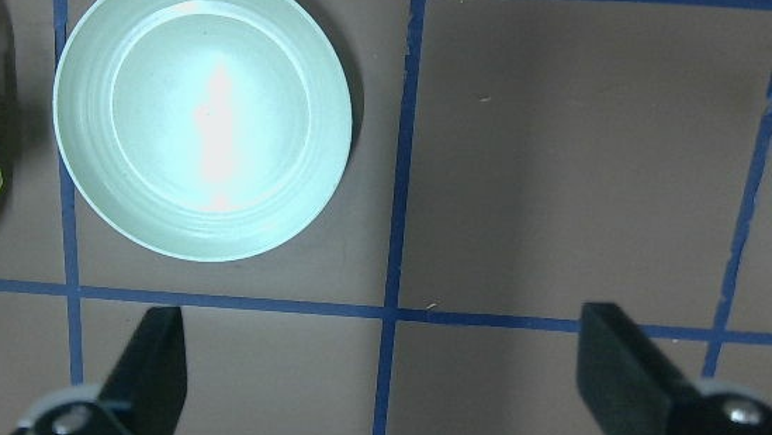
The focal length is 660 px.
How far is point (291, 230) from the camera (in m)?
0.447
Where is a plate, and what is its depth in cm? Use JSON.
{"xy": [201, 96], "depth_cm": 44.4}
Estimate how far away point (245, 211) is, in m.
0.459
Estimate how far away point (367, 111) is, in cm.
44.8
